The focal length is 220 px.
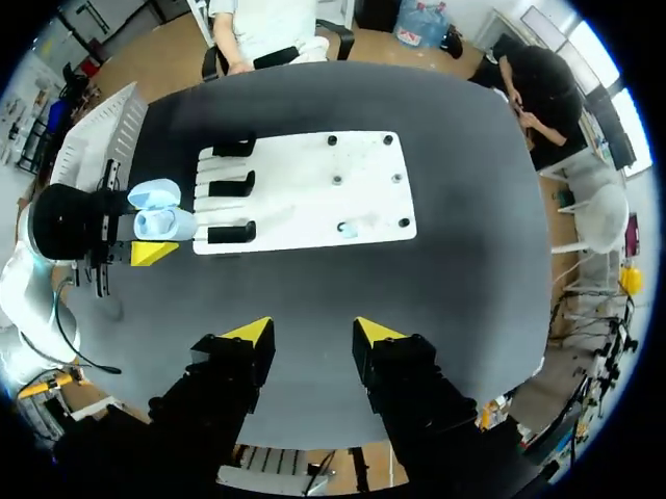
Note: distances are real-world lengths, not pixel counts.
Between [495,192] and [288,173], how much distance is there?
346 mm

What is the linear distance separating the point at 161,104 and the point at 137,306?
40.1 centimetres

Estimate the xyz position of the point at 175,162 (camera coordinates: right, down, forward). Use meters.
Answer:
(-0.238, -0.131, 0.286)

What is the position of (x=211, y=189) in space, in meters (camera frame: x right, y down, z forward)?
(-0.137, -0.067, 0.247)

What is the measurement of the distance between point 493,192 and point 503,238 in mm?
80

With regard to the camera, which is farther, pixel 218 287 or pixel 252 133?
pixel 218 287

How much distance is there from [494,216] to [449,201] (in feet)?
0.337

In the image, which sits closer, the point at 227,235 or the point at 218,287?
the point at 227,235

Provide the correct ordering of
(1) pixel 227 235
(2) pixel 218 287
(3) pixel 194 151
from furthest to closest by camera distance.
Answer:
(3) pixel 194 151
(2) pixel 218 287
(1) pixel 227 235

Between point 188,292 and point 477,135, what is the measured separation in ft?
1.801

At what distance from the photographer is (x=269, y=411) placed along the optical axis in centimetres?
24.8

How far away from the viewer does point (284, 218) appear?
0.270 meters

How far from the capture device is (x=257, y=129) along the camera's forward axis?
29.2 cm

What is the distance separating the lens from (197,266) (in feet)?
0.880

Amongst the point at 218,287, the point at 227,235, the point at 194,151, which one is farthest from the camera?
the point at 194,151

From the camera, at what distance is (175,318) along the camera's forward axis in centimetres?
25.9

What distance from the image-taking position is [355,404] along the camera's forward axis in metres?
0.251

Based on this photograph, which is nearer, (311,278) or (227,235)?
(227,235)

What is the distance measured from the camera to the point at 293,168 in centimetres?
27.7

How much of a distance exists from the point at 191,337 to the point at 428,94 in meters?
0.568

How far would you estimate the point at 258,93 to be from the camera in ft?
0.987

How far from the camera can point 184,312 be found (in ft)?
0.856

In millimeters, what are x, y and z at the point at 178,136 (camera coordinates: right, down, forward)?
(-248, -185, 292)
